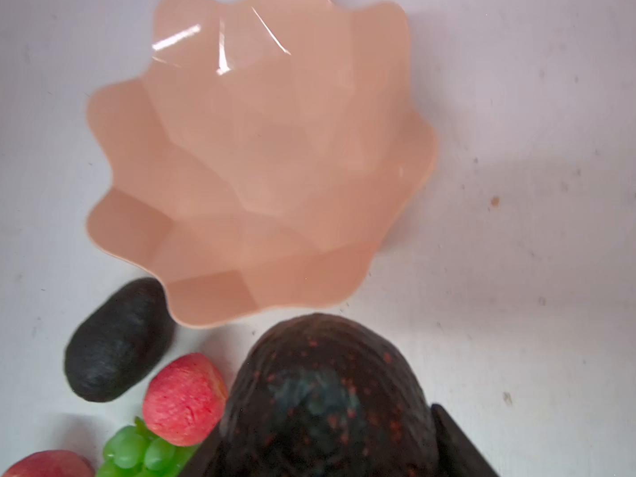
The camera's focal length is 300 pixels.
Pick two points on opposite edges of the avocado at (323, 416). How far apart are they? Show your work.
Actual size ≈ 5.1 cm
Opposite edges: (223, 416), (432, 416)
Apparent size = 432 − 223 = 209 px
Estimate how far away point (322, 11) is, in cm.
22.9
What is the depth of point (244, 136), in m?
0.269
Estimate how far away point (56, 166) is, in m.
0.307
